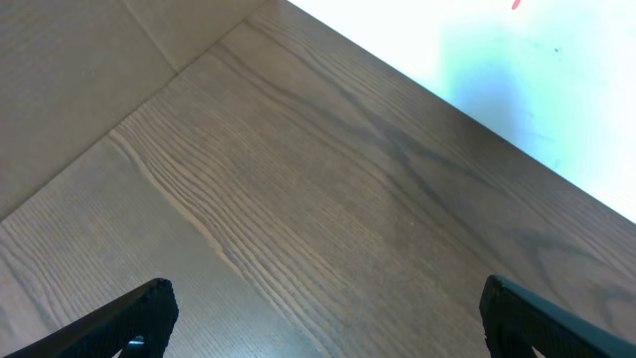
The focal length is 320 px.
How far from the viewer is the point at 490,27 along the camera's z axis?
33.3 cm

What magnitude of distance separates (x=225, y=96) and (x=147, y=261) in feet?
0.819

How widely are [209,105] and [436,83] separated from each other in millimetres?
328

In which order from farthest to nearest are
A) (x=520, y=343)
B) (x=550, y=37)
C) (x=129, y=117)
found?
(x=129, y=117), (x=550, y=37), (x=520, y=343)

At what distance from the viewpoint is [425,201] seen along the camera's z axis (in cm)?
40.5

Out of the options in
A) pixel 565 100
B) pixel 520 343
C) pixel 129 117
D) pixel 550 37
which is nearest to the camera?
pixel 520 343

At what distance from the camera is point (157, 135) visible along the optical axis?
18.20 inches

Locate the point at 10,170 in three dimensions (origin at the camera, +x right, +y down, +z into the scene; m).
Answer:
(-0.391, -0.012, 0.403)

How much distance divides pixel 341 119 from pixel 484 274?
10.43 inches

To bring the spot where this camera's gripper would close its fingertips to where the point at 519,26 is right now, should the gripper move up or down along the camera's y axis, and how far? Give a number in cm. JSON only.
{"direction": "up", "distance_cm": 18.3}

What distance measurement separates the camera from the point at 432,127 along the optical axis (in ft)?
1.449

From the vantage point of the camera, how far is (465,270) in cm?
37.3

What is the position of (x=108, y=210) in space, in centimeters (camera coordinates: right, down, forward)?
(-28.1, 4.1, 42.6)

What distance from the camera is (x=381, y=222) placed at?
1.310 ft

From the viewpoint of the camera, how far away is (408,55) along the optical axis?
447 mm

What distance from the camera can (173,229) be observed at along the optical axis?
1.347ft

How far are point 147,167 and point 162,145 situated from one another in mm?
37

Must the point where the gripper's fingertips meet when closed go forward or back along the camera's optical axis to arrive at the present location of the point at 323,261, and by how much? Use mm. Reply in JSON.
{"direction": "forward", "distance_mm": 291}

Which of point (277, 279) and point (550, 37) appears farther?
point (277, 279)

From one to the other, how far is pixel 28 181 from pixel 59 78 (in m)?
0.153

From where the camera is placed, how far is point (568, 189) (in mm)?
400

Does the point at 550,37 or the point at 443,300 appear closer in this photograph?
the point at 550,37

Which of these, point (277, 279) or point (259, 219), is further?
point (259, 219)

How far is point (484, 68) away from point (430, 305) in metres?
0.281

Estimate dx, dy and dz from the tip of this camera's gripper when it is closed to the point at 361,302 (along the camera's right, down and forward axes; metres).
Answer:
(0.048, 0.106, 0.272)

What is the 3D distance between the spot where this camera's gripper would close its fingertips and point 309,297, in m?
0.296

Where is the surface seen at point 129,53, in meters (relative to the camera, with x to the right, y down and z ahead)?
(-0.254, -0.168, 0.425)
